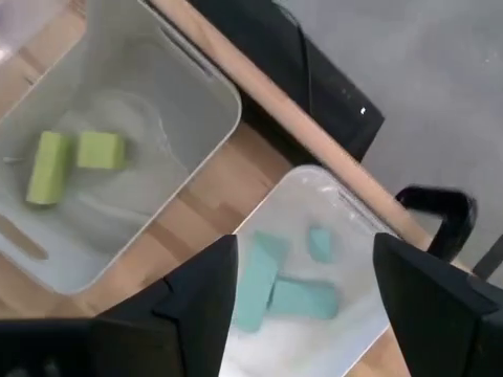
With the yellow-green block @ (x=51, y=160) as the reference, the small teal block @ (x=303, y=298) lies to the right in the picture.
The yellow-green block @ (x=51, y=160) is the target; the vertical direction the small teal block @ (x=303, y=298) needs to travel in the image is up.
